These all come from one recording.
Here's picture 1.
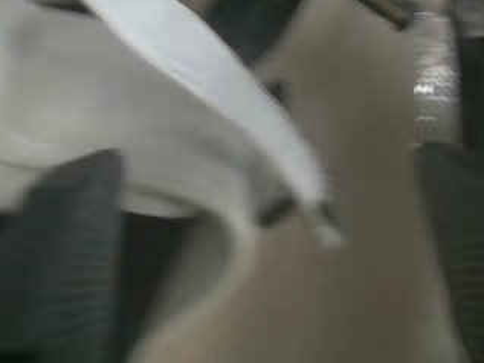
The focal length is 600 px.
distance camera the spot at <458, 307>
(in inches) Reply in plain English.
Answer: It's 4 in away.
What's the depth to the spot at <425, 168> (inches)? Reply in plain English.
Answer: Its depth is about 4 in.
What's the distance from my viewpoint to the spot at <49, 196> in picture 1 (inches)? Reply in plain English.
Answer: I'd estimate 3 in.
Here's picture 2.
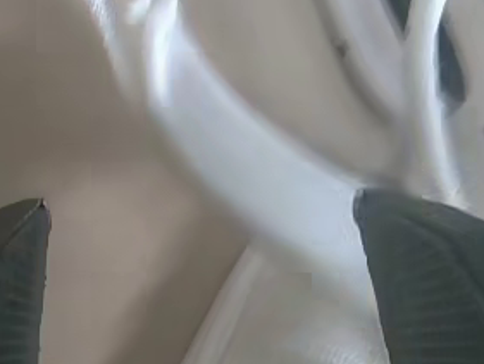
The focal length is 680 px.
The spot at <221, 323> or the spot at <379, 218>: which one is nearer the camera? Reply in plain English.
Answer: The spot at <379, 218>, it seems.
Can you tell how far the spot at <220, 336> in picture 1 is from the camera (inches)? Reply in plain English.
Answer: It's 9 in away.
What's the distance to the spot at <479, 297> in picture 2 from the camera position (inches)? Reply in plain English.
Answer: About 3 in.
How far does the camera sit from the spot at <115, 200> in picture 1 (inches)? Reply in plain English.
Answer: It's roughly 4 in from the lens.
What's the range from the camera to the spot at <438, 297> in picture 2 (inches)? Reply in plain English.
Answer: About 3 in.
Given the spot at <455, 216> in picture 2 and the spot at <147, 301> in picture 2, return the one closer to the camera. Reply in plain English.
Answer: The spot at <455, 216> in picture 2 is in front.
